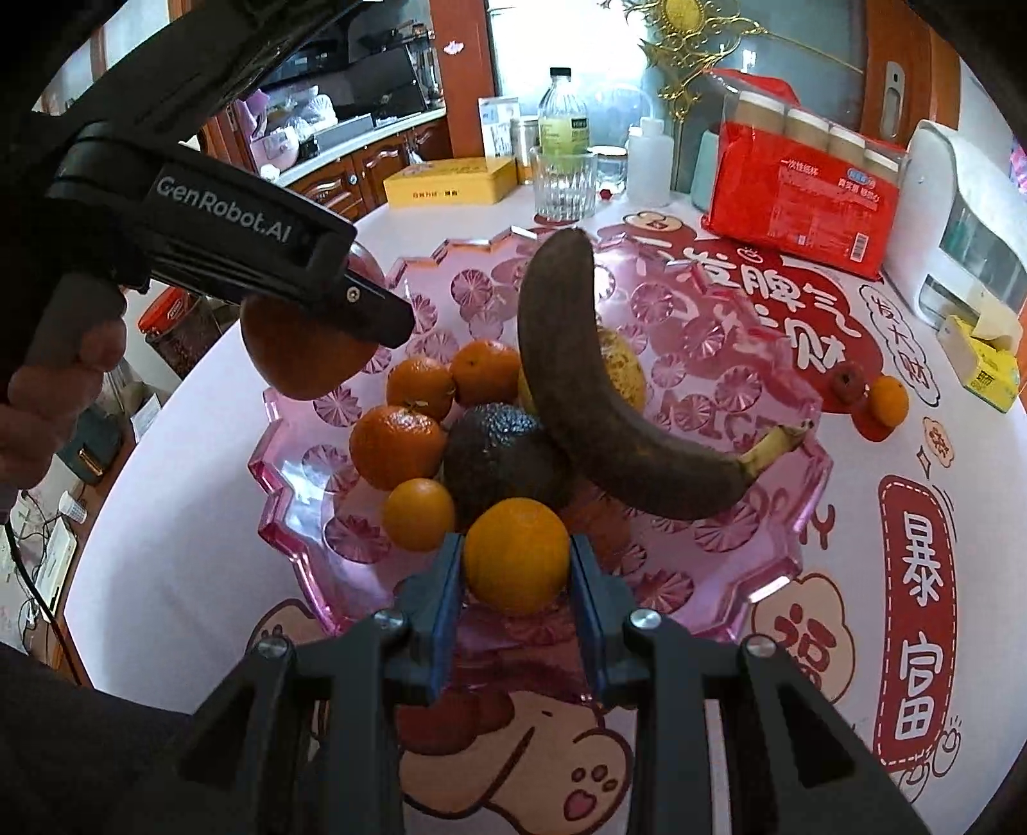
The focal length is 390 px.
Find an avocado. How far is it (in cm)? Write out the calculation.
Position in the image: (501, 449)
Edges: (438, 474), (559, 449)
Apparent size = sqrt((559 - 438)^2 + (474 - 449)^2) = 124 px
True size ≈ 5.5 cm
Distance from the camera = focal length * true size / apparent size = 390 * 5.5 / 124 = 17.3 cm
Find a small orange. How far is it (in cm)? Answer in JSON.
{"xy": [517, 556], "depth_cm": 10.7}
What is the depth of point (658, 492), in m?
0.146
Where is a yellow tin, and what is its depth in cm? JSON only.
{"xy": [450, 183], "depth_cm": 45.6}
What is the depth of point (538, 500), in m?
0.155
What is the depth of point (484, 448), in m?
0.162
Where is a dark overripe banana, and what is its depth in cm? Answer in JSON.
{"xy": [578, 392], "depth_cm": 14.6}
